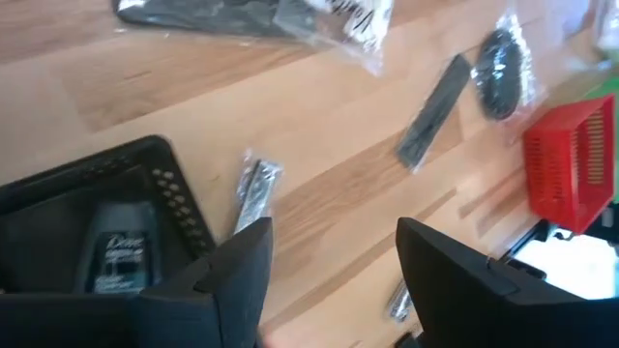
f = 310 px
**If the black tray at x=46, y=235 were slid straight up to the top edge of the photo, would it still be in the left half?
(1) no
(2) yes**
2

**After a pan to centre the black tray at x=46, y=235 that stops halfway, on which side of centre does the black tray at x=46, y=235 remain, right or left?
(1) right
(2) left**
2

**If the small silvery tube at x=256, y=188 were reflected across the gripper in the camera view, which side of the gripper would it end up on, left or right?
(1) left
(2) right**
2

